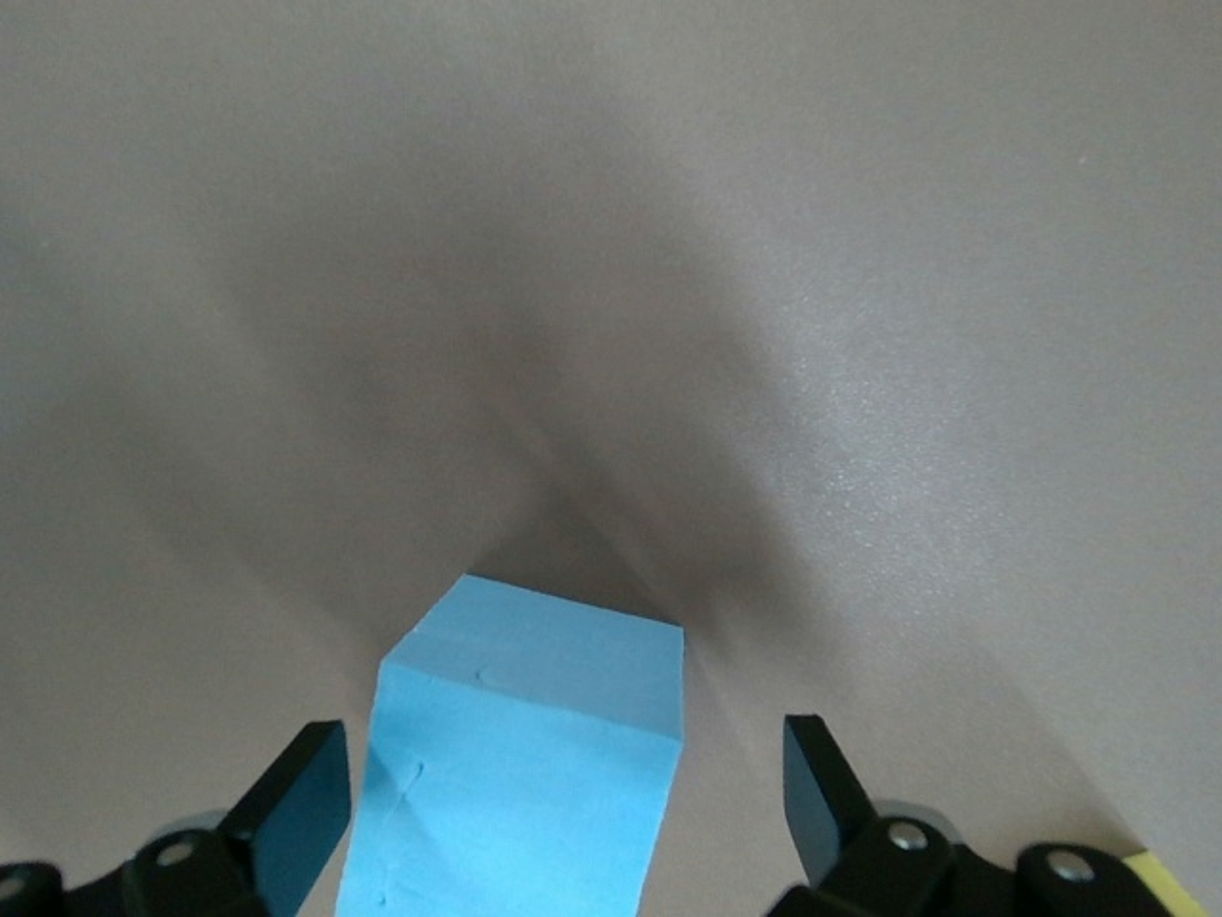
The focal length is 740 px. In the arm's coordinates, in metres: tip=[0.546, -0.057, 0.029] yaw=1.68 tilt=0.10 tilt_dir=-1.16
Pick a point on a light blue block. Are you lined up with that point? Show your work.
Light blue block: pixel (527, 721)
Spot straight below the gripper: (567, 730)
Gap right in the picture ≈ -0.002 m
Gap up in the picture ≈ 0.018 m
Picture right, in the arm's axes = (cos(yaw), sin(yaw)) = (cos(1.68), sin(1.68)) = (-0.109, 0.994)
Picture up, in the arm's axes = (-sin(yaw), cos(yaw)) = (-0.994, -0.109)
Move = gap right × picture right + gap up × picture up = -0.002 × (-0.109, 0.994) + 0.018 × (-0.994, -0.109) = (-0.018, -0.004) m
New position = tip + move = (0.546, -0.057) + (-0.018, -0.004) = (0.528, -0.061) m
Length of the move = √((-0.018)² + (-0.004)²) = 0.018 m
Lined up (within 0.02 m)? 0.018 < 0.02, so yes
